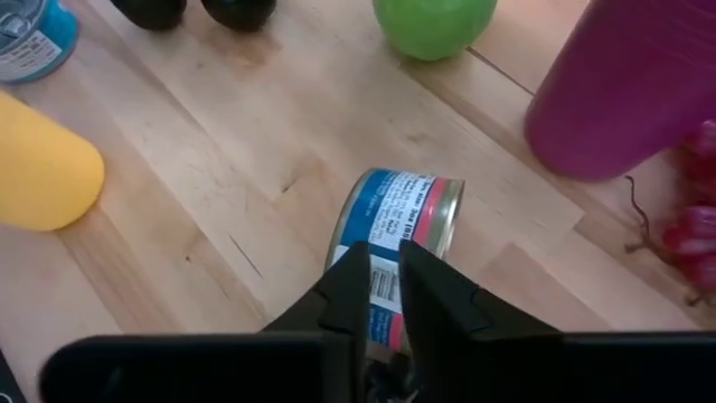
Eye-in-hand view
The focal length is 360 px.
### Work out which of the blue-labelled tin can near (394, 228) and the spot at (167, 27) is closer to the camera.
the blue-labelled tin can near (394, 228)

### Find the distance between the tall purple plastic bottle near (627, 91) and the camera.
14.7 cm

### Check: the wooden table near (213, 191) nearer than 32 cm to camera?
yes

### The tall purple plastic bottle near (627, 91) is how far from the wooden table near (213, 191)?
23.5 cm

